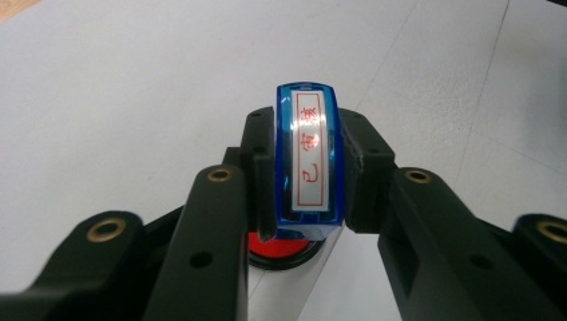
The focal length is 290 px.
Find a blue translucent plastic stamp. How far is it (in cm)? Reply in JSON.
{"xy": [309, 185], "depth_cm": 9.8}
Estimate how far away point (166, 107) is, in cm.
22.4
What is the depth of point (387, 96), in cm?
25.1
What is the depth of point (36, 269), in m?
0.164
